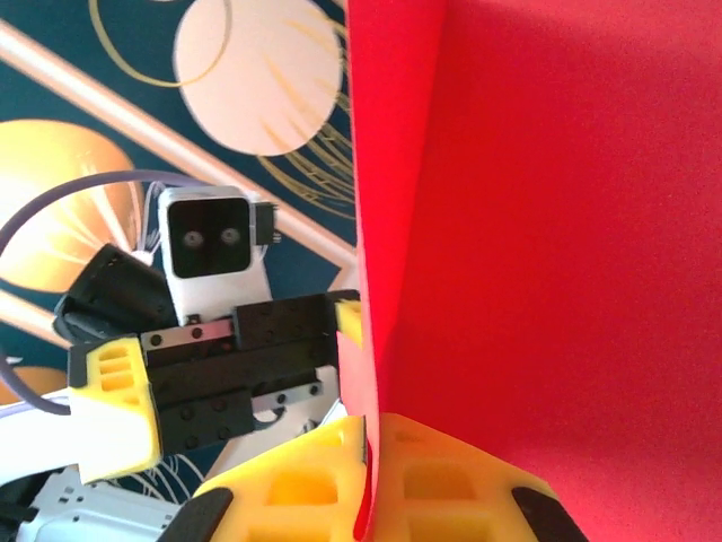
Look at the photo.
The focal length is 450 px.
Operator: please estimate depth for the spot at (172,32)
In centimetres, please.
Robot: 65.7
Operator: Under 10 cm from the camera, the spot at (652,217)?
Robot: no
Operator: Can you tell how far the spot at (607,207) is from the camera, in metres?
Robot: 0.179
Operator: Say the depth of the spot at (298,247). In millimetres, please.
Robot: 772
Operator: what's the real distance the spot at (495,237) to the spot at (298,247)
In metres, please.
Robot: 0.609
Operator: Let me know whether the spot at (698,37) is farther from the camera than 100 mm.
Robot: yes
